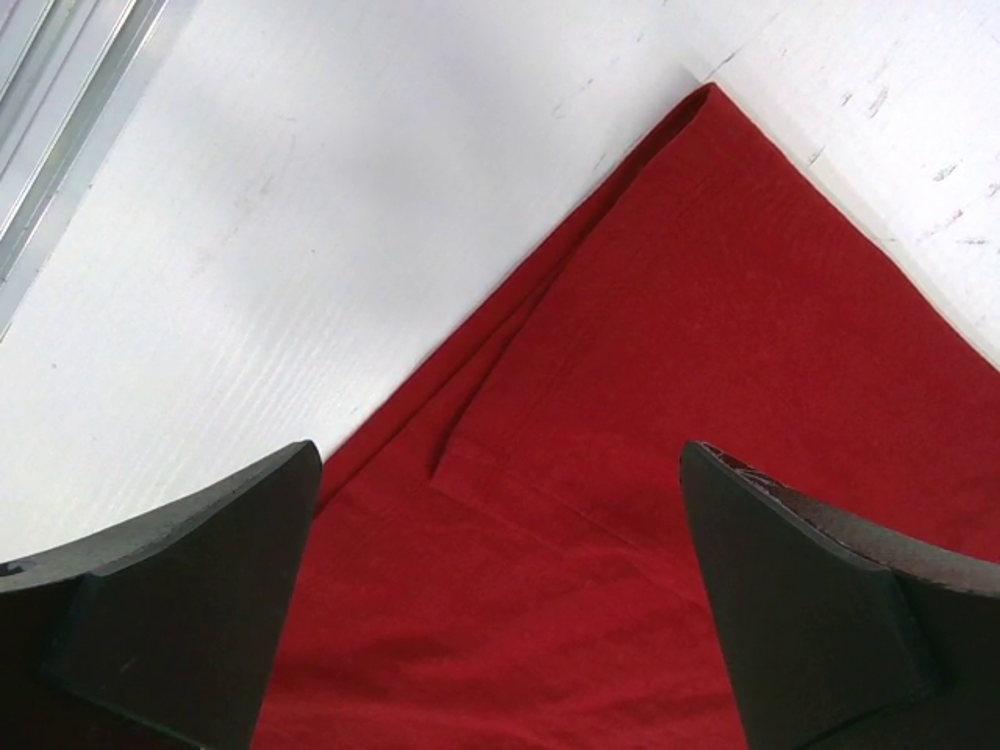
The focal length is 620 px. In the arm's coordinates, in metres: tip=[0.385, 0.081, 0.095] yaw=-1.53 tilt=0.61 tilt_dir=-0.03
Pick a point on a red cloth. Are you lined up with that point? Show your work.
Red cloth: at (657, 391)
Going straight down, the gripper lands at: (491, 373)
Offset right in the image ≈ 0.062 m
Offset up in the image ≈ -0.009 m
Image right, in the arm's axes = (cos(yaw), sin(yaw)) = (cos(-1.53), sin(-1.53)) = (0.041, -0.999)
Image up, in the arm's axes = (-sin(yaw), cos(yaw)) = (0.999, 0.041)
Move = offset right × image right + offset up × image up = 0.062 × (0.041, -0.999) + (-0.009) × (0.999, 0.041) = (-0.006, -0.062) m
New position = tip + move = (0.385, 0.081) + (-0.006, -0.062) = (0.379, 0.019) m
Distance to move = √((-0.006)² + (-0.062)²) = 0.062 m
Lined up (within 0.02 m)? 0.062 ≥ 0.02, so no
